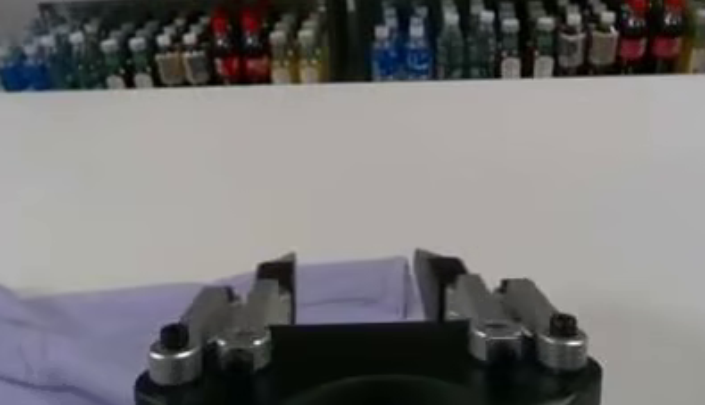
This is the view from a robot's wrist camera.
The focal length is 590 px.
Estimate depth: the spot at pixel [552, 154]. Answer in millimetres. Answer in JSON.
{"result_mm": 472}
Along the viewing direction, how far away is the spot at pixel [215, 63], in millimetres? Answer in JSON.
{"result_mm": 1478}
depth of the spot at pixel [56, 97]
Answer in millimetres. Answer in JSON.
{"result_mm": 658}
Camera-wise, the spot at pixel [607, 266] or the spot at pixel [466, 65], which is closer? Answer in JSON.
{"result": "spot at pixel [607, 266]"}
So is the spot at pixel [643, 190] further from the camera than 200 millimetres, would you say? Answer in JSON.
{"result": true}
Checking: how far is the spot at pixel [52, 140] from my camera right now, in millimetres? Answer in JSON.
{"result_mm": 575}
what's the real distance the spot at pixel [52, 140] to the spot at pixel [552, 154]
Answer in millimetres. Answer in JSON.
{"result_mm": 462}
